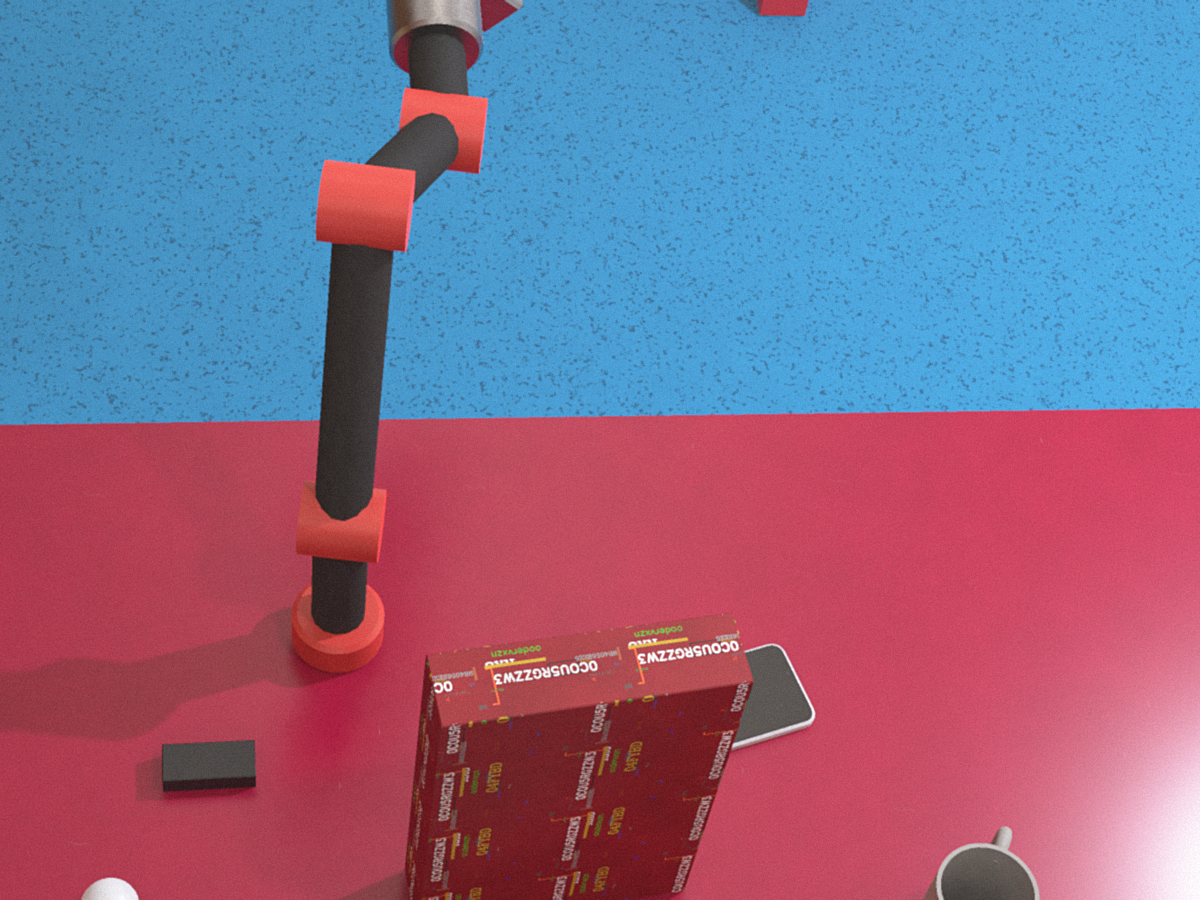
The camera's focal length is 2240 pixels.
What's the camera depth reading for the block near 208,765? Answer in m.
Answer:
approximately 1.61 meters
Guess how far the surface at 1184,879 is from the lens. Answer in m.
Answer:
approximately 1.66 meters
Tell me if the box near 573,762 is beyond 3 meters from the camera. (yes/no)
Answer:
no
If you stretched a string from the block near 208,765 straight to the mug near 984,873, how long would it be? Answer in m.
Answer:
approximately 0.56 meters
What's the distance to the mug near 984,873 from the camera position? Answer in m.
Answer:
approximately 1.58 meters
Which one is less deep in the scene, the surface at 658,846 or the surface at 1074,266?
Answer:
the surface at 658,846
distance camera the surface at 598,894
Answer in m.
Answer:
approximately 1.58 meters
depth of the surface at 742,754
Answer in m.
Answer:
approximately 1.68 meters
